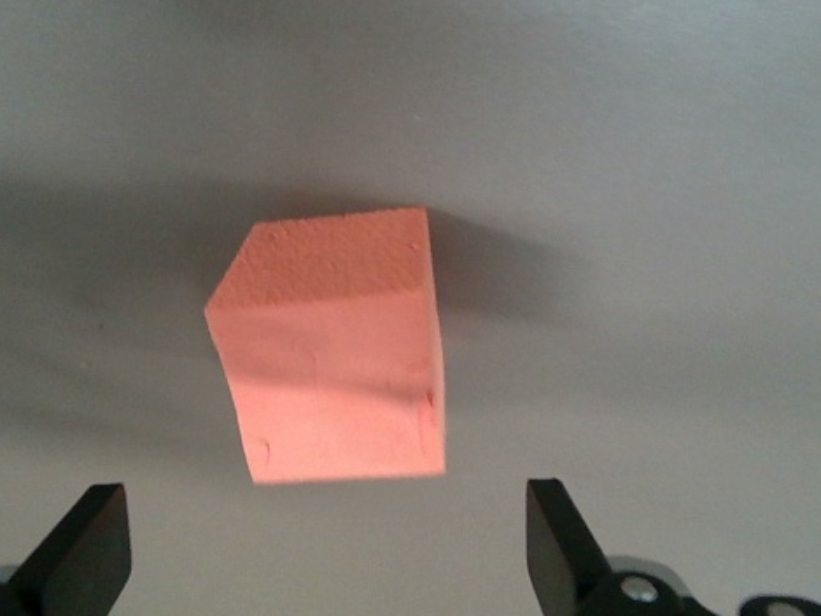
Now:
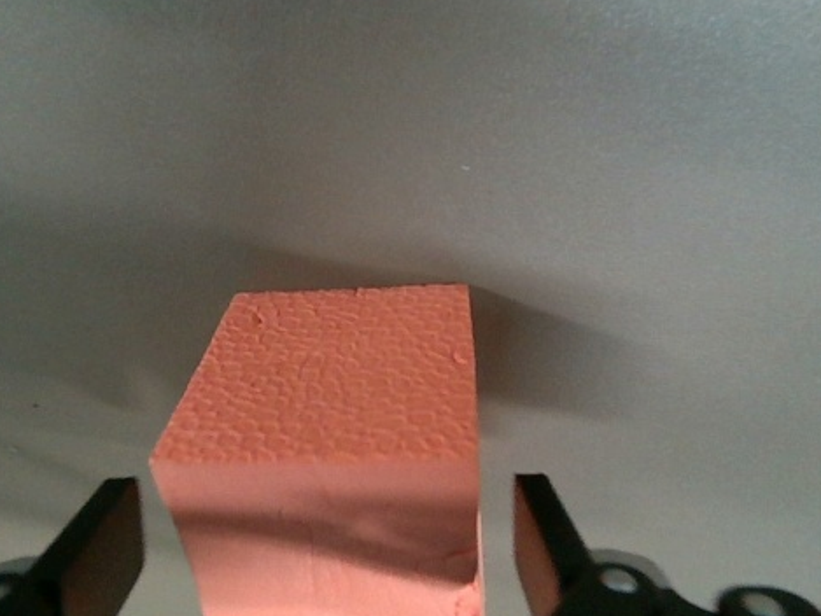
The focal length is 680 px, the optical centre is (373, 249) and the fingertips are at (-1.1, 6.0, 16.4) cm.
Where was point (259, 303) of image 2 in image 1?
[273, 227]
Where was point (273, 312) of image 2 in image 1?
[284, 231]
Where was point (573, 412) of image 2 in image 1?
[530, 318]
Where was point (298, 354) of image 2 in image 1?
[302, 252]
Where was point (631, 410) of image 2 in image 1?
[579, 316]
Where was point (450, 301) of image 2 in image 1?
[412, 217]
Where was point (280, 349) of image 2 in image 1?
[290, 250]
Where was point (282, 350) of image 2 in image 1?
[291, 251]
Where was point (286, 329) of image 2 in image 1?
[293, 240]
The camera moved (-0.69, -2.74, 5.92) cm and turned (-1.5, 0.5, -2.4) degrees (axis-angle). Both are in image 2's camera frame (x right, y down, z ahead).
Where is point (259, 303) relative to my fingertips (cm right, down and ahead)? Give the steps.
Match in image 1: (273, 227)
Lens distortion: small
With the camera's turn undone = (273, 227) rotated by (1.5, -0.5, 2.4) degrees = (268, 205)
Shift in y = 205 - 303 = -98 px
Pixels from centre = 205 - 249 = -44 px
Depth = (focal length × move down - pixels from centre × move ahead) / shift = (680 × (-2.74) - (-44) × 5.92) / (-98) = (-1863.2 - (-260.48)) / (-98) = -1602.72 / (-98) = 16.4 cm
Right of the camera = (x - centre x) × depth / focal length = (259 - 373) × 16.4 / 680 = -2.7 cm
Down from the camera = (y - centre y) × depth / focal length = (303 - 249) × 16.4 / 680 = 1.3 cm
Offset = (right, down, depth) - fingertips = (-2.7, 1.3, 16.4) - (-1.1, 6.0, 16.4) = (-1.6, -4.7, 0.0) cm
Between the fingers? no
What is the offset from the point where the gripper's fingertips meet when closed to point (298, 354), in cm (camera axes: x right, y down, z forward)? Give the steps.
Match in image 1: (302, 252)
Lens distortion: small
With the camera's turn undone = (302, 252) rotated by (1.5, -0.5, 2.4) degrees = (296, 231)
Shift in y = 231 - 354 = -123 px
Pixels from centre = 231 - 249 = -18 px
Depth = (focal length × move down - pixels from centre × move ahead) / shift = (680 × (-2.74) - (-18) × 5.92) / (-123) = (-1863.2 - (-106.56)) / (-123) = -1756.64 / (-123) = 14.3 cm
Right of the camera = (x - centre x) × depth / focal length = (298 - 373) × 14.3 / 680 = -1.6 cm
Down from the camera = (y - centre y) × depth / focal length = (354 - 249) × 14.3 / 680 = 2.2 cm
Offset = (right, down, depth) - fingertips = (-1.6, 2.2, 14.3) - (-1.1, 6.0, 16.4) = (-0.5, -3.8, -2.1) cm
Between the fingers? no
